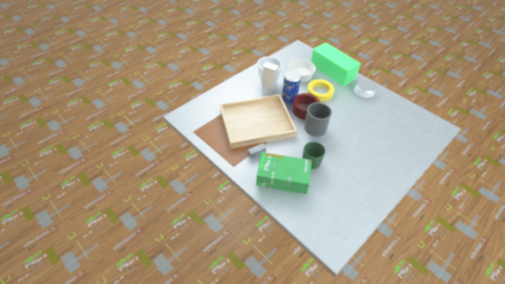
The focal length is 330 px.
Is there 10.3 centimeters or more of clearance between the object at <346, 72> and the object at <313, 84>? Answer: no
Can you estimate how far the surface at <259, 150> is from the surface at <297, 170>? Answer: about 16.2 centimeters
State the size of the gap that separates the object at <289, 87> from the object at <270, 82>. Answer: about 2.6 centimeters
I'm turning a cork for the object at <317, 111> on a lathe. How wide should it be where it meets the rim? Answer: about 7.9 centimeters
